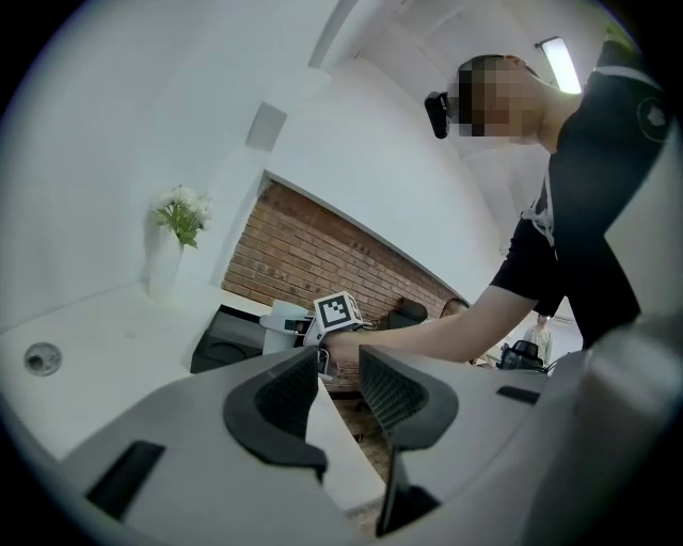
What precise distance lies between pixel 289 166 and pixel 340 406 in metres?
1.813

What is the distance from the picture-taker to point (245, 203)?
71.8cm

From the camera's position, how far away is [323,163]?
845mm

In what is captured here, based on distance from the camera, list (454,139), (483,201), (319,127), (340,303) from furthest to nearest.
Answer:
(483,201) → (454,139) → (319,127) → (340,303)

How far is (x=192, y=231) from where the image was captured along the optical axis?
358 mm

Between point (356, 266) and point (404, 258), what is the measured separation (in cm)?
50.4

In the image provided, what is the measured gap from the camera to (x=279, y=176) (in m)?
0.760

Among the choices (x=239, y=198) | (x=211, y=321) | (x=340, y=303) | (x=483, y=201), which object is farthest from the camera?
(x=483, y=201)

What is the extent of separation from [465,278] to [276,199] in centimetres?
216.6

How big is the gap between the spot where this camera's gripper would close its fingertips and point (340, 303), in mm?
171

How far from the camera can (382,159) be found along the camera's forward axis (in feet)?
3.313

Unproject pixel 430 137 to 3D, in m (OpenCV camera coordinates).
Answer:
(0.927, -1.378, 1.234)

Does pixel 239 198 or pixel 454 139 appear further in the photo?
pixel 454 139

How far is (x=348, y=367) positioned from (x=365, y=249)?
992 millimetres

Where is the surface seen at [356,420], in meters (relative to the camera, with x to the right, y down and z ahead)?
(0.139, 1.232, 1.037)

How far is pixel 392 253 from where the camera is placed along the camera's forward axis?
4.277ft

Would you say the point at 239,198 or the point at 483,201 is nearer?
the point at 239,198

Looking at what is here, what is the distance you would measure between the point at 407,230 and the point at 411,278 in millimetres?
495

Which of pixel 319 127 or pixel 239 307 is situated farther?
pixel 319 127

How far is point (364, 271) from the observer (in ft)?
3.944

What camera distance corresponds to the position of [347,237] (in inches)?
43.85

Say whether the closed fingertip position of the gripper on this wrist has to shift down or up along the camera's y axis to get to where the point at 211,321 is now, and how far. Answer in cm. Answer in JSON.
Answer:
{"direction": "down", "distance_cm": 7.5}

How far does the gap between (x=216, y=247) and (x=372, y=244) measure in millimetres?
1010

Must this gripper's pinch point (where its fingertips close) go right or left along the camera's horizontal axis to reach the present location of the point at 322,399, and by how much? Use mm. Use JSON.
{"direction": "left", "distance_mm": 46}

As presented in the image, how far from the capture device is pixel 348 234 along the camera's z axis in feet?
3.659

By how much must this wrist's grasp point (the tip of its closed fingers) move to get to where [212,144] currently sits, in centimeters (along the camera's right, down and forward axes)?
(-45.2, -49.7, 27.4)

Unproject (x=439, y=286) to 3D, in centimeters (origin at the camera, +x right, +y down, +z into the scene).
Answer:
(112.7, 17.3, 166.2)
